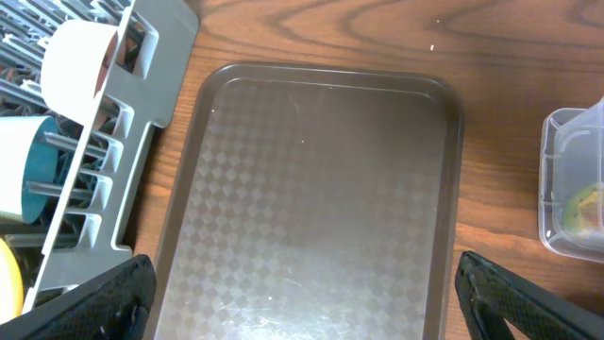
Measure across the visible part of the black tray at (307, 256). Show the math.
Actual span ≈ 31.1 cm
Edges: (171, 197), (454, 219)
Span in the image = √((454 - 171)² + (219 - 197)²) = 284 px
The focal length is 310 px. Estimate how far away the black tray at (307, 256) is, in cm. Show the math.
Depth = focal length · actual span / span in the image = 310 · 31.1 / 284 = 33.9 cm
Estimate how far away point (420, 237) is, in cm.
30.4
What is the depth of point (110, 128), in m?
0.323
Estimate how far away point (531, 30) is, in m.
0.324
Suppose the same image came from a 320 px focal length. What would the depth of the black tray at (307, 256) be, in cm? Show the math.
Depth = focal length · actual span / span in the image = 320 · 31.1 / 284 = 35.0 cm
